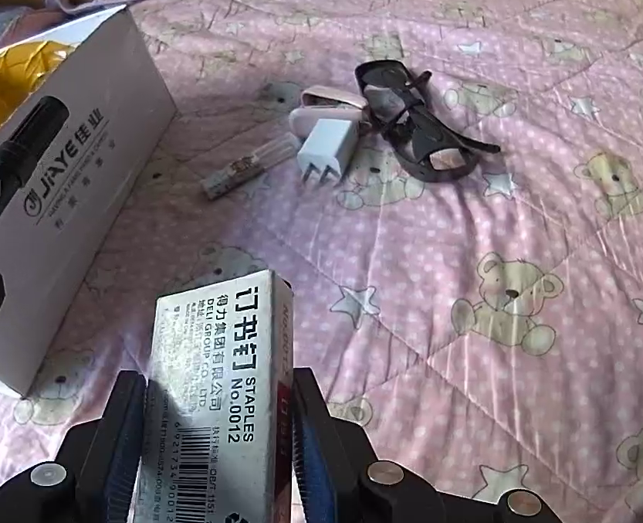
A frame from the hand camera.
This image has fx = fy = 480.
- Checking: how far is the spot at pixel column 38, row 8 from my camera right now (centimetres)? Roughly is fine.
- 72 centimeters from the camera.
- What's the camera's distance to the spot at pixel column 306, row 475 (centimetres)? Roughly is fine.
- Roughly 9 centimeters.
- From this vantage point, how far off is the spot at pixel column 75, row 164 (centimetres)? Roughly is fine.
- It's about 30 centimeters away.
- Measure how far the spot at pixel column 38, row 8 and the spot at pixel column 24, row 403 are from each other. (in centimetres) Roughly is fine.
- Just about 83 centimeters.
